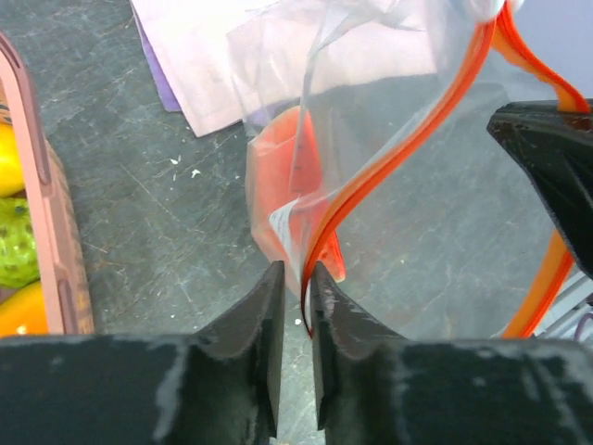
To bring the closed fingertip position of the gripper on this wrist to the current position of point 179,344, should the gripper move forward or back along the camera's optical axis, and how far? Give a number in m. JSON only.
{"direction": "back", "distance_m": 0.116}

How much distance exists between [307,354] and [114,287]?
21.6 centimetres

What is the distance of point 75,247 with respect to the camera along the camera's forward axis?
307mm

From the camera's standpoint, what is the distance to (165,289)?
37.1 cm

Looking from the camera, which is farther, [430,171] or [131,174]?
[430,171]

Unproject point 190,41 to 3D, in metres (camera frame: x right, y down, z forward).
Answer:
(-0.127, -0.205, 0.407)

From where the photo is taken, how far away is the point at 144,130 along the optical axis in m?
0.39

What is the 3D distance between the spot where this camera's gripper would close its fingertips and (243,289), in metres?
0.26

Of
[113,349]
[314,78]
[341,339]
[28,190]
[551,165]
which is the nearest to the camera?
[113,349]

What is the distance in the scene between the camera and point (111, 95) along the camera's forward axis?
38.1cm

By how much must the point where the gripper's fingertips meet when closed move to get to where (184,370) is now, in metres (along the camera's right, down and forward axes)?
(-0.009, -0.005, -0.116)

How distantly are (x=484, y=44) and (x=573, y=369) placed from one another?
0.11 m

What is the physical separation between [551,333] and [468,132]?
0.32 m

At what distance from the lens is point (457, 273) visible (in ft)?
1.60

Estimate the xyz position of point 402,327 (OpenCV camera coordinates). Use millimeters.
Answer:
(126, 132, 451)

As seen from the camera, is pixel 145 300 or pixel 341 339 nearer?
pixel 341 339

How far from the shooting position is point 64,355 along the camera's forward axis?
0.107 feet

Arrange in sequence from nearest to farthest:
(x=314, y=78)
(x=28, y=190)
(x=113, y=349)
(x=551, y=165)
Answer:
(x=113, y=349) → (x=551, y=165) → (x=28, y=190) → (x=314, y=78)

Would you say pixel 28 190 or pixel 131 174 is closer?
pixel 28 190

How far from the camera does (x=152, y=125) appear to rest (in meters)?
0.39

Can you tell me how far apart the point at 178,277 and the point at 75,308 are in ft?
0.54

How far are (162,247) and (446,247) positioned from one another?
0.36 meters

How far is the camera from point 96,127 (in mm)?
372

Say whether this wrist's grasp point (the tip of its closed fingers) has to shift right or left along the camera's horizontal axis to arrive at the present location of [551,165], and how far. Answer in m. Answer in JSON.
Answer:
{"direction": "right", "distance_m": 0.100}

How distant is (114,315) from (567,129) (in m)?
0.38

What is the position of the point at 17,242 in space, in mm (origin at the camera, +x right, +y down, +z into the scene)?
(-215, 16, 270)

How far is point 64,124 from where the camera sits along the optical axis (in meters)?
0.36
